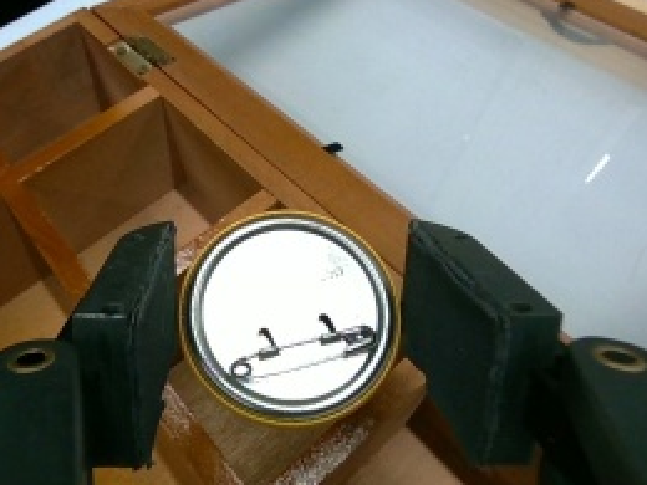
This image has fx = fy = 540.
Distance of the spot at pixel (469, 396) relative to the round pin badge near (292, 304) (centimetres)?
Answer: 3.0
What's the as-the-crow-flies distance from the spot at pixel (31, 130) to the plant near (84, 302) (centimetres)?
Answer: No plant visible.
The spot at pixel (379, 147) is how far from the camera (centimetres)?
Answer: 23.4
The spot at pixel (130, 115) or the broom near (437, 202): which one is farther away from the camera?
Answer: Not in the image.
